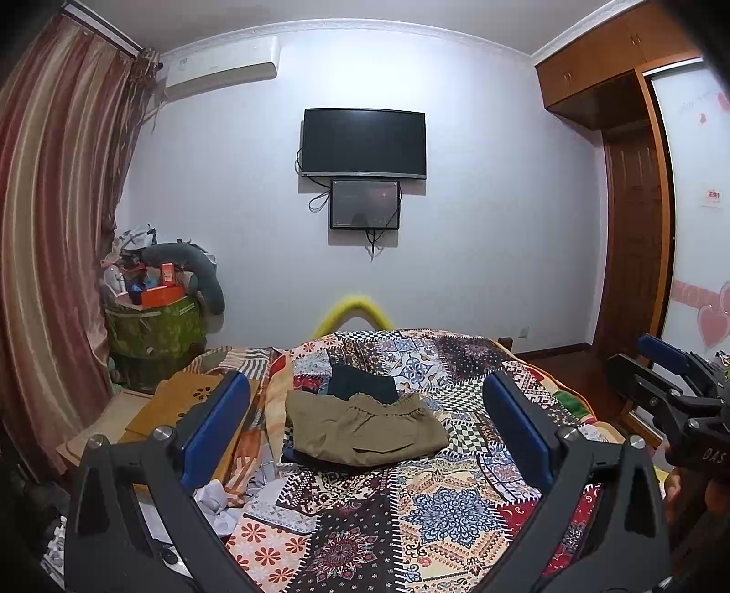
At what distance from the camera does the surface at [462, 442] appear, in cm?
49.2 cm
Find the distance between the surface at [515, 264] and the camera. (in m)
1.772 m
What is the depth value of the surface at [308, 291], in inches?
66.0 in
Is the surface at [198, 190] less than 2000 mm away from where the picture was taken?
yes
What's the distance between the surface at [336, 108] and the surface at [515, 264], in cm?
155.6 cm
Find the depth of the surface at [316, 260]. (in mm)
1642 mm
